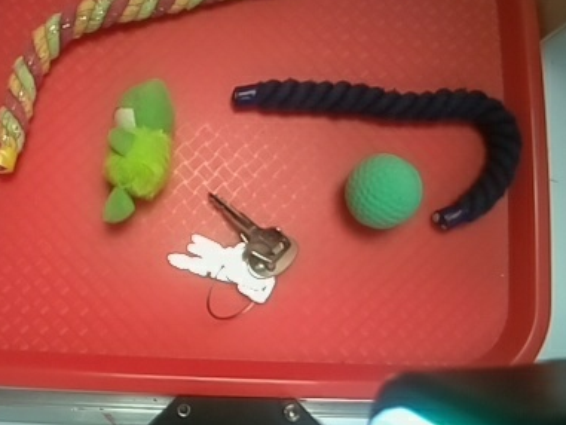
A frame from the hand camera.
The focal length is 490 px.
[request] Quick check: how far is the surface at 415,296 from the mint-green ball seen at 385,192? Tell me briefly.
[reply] Just about 0.071 m.
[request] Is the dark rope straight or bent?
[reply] Bent at one end
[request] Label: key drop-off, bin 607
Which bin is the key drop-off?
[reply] The key drop-off is bin 607.
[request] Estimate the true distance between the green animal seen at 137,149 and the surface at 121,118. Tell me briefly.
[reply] About 0.022 m apart.
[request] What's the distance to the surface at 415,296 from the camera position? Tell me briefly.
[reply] 0.299 m or so.
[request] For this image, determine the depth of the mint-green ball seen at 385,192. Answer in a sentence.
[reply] The camera is 0.268 m from the mint-green ball seen at 385,192.
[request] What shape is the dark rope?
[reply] It is curved like a hook.
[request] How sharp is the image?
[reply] Slightly blurry and grainy
